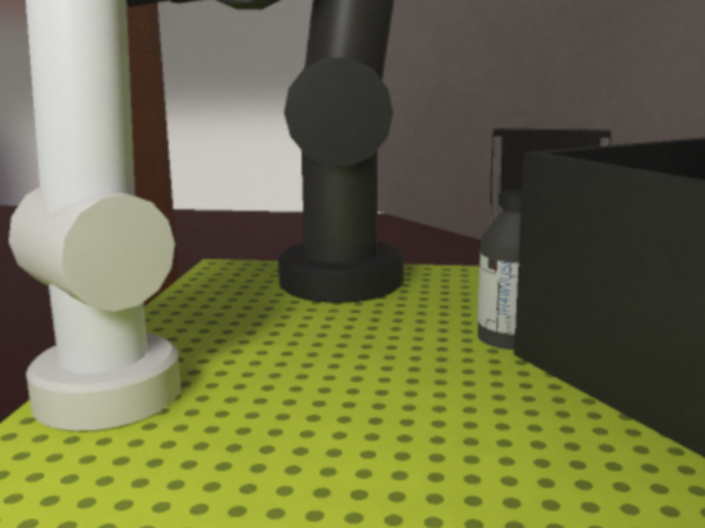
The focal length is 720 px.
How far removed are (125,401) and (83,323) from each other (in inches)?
2.31

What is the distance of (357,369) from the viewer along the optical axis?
580mm

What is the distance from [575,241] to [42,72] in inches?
14.64

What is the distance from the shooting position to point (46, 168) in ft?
1.532

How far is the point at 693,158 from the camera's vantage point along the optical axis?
0.631 m

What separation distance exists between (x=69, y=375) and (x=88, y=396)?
0.026 meters

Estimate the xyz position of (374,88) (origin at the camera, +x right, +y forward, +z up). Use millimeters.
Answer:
(21, 682, 167)

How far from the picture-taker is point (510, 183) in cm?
263.8

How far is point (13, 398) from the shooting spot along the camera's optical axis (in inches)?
97.68

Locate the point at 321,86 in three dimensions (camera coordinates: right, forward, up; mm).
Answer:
(-28, 681, 167)

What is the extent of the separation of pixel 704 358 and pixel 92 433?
1.296 ft

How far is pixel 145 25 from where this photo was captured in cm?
221.1

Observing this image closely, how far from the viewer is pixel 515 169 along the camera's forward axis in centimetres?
262.1

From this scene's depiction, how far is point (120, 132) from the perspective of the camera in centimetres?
47.4

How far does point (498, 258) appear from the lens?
1.953 ft

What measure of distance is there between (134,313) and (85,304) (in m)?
0.035

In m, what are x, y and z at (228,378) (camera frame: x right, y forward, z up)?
(-0.096, 0.569, -0.089)
